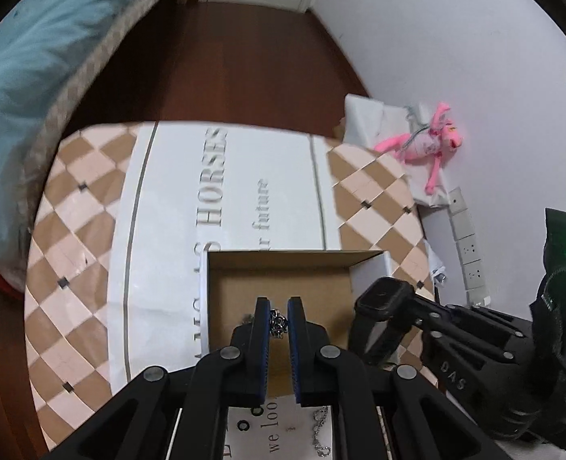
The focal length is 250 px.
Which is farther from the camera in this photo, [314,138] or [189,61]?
[189,61]

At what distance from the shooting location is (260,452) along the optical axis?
0.19 metres

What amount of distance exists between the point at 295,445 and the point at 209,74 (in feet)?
4.25

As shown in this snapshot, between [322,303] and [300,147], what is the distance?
0.22 metres

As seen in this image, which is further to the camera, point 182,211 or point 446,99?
point 446,99

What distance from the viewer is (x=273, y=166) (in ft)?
1.04

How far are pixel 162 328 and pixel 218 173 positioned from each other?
0.19 metres

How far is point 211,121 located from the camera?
2.879 feet

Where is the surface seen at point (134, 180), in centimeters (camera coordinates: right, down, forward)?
(-17.7, -6.1, 25.5)

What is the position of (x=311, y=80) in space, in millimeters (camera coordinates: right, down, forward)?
(159, -803, 1156)

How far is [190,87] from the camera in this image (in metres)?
0.91

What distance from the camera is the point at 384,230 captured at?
0.34 meters

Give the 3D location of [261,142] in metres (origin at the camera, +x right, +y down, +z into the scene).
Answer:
(-0.029, -0.120, 0.326)

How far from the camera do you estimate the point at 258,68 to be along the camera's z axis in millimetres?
1075

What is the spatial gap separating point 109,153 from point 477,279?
3.232ft

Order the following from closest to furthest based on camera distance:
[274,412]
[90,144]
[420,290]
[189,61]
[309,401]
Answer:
[309,401]
[274,412]
[90,144]
[420,290]
[189,61]

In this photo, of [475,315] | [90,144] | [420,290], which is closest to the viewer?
[475,315]

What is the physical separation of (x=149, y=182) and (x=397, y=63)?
1.17 metres

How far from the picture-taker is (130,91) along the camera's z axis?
32.06 inches

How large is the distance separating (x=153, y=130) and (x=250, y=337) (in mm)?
309

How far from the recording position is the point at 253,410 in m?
0.21

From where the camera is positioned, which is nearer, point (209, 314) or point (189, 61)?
point (209, 314)

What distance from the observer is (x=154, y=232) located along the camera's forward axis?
0.798 ft
